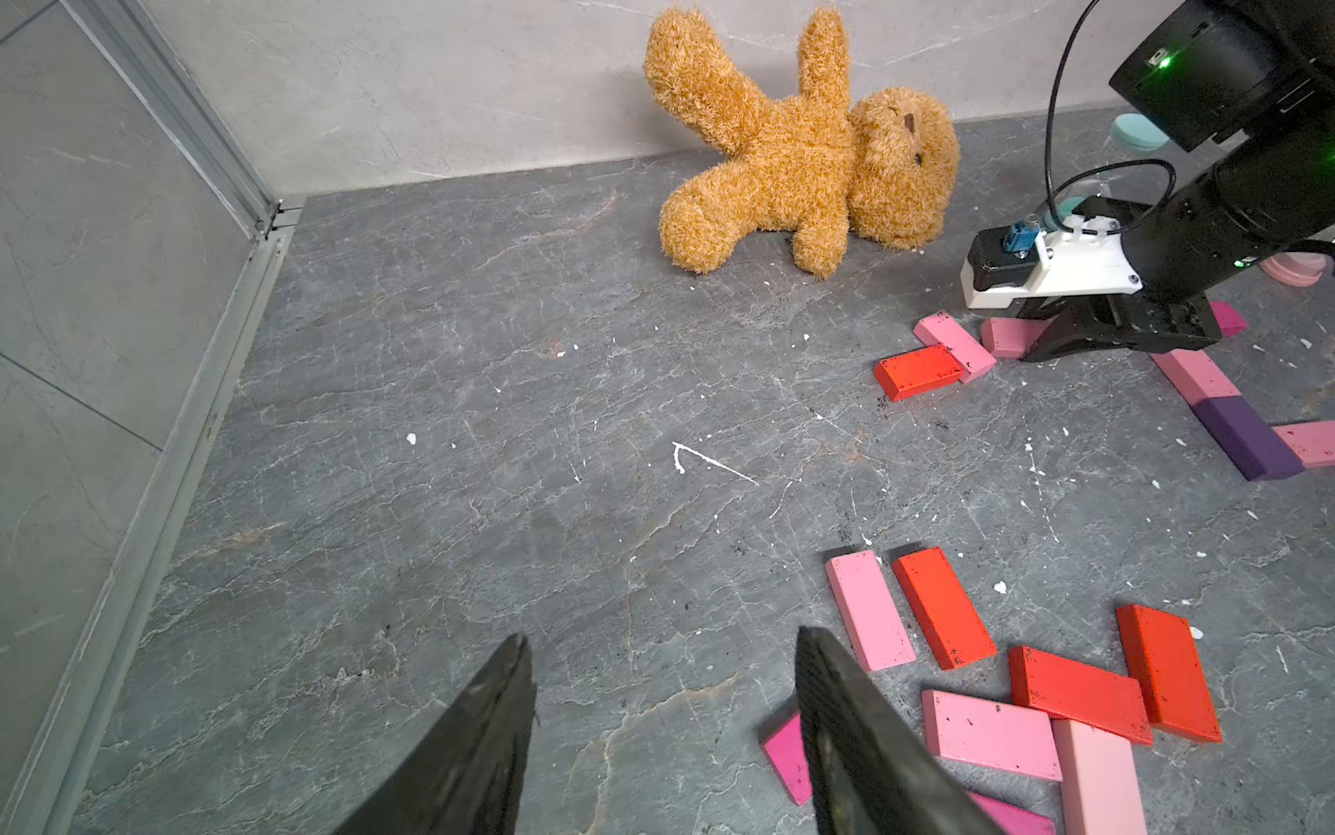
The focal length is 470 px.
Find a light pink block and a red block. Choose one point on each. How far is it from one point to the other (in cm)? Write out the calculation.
Light pink block: pixel (980, 732), depth ≈ 23.8 cm
Red block: pixel (1059, 685), depth ≈ 24.9 cm
Gap in the image plane ≈ 5.2 cm
Depth gap = 24.9 - 23.8 = 1.1 cm
Distance = √(gap in the image plane² + depth gap²) = √(5.2² + 1.1²) = 5.3 cm
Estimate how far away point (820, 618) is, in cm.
28.1
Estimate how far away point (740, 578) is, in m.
0.294
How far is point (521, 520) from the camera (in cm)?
31.6
